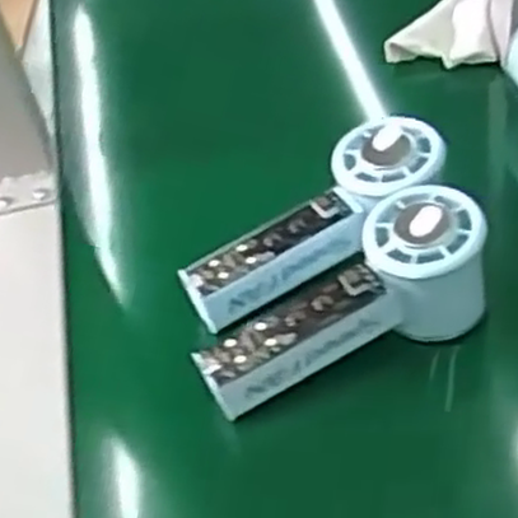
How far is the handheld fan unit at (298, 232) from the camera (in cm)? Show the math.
Edge pixels: (200, 320), (435, 129)
Actual size ≈ 15.5 cm
Apparent size = √((435 − 200)² + (320 − 129)²) = 303 px
Focal length ≈ 910 px
Depth = focal length × actual size / apparent size = 910 × 15.5 / 303 = 46.6 cm
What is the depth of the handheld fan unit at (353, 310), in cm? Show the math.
Edge pixels: (191, 357), (485, 249)
Actual size ≈ 15.0 cm
Apparent size = √((485 − 191)² + (357 − 249)²) = 313 px
Depth = focal length × actual size / apparent size = 910 × 15.0 / 313 = 43.6 cm
